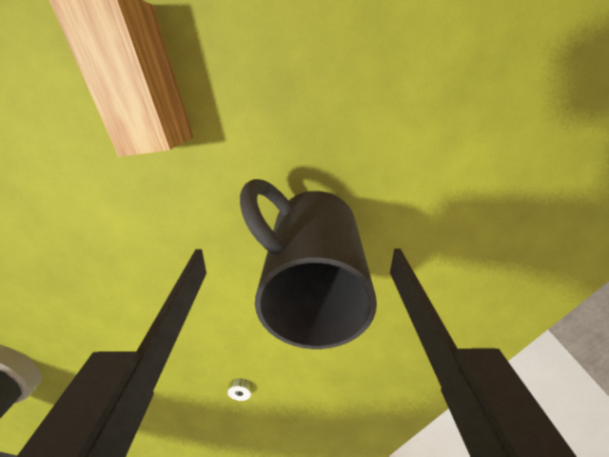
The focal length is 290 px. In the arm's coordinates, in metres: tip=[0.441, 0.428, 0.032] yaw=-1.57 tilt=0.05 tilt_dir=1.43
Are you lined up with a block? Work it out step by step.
Block: pixel (127, 72)
Where the gripper would land: (304, 199)
Gap right in the image ~ -0.095 m
Gap up in the image ~ 0.086 m
Image right, in the arm's axes = (cos(yaw), sin(yaw)) = (cos(-1.57), sin(-1.57)) = (0.001, -1.000)
Image up, in the arm's axes = (-sin(yaw), cos(yaw)) = (1.000, 0.001)
Move = gap right * image right + gap up * image up = -0.095 * (0.001, -1.000) + 0.086 * (1.000, 0.001) = (0.086, 0.095) m
Target = tip + move = (0.441, 0.428) + (0.086, 0.095) = (0.527, 0.523) m
Length of the move = sqrt(0.086**2 + 0.095**2) = 0.128 m
Lined up (within 0.02 m)? 0.128 >= 0.02, so no
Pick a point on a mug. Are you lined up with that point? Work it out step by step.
Mug: pixel (309, 289)
Where the gripper would land: (304, 199)
Gap right in the image ~ 0.006 m
Gap up in the image ~ -0.057 m
Image right, in the arm's axes = (cos(yaw), sin(yaw)) = (cos(-1.57), sin(-1.57)) = (0.001, -1.000)
Image up, in the arm's axes = (-sin(yaw), cos(yaw)) = (1.000, 0.001)
Move = gap right * image right + gap up * image up = 0.006 * (0.001, -1.000) + (-0.057) * (1.000, 0.001) = (-0.057, -0.006) m
Target = tip + move = (0.441, 0.428) + (-0.057, -0.006) = (0.384, 0.422) m
Length of the move = sqrt((-0.057)**2 + (-0.006)**2) = 0.057 m
Lined up (within 0.02 m)? 0.057 >= 0.02, so no
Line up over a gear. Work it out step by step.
Gear: pixel (240, 389)
Where the gripper would land: (304, 199)
Gap right in the image ~ -0.072 m
Gap up in the image ~ -0.236 m
Image right, in the arm's axes = (cos(yaw), sin(yaw)) = (cos(-1.57), sin(-1.57)) = (0.001, -1.000)
Image up, in the arm's axes = (-sin(yaw), cos(yaw)) = (1.000, 0.001)
Move = gap right * image right + gap up * image up = -0.072 * (0.001, -1.000) + (-0.236) * (1.000, 0.001) = (-0.236, 0.072) m
Target = tip + move = (0.441, 0.428) + (-0.236, 0.072) = (0.205, 0.500) m
Length of the move = sqrt((-0.236)**2 + 0.072**2) = 0.247 m
Lined up to begin with (within 0.02 m)? 0.247 >= 0.02, so no
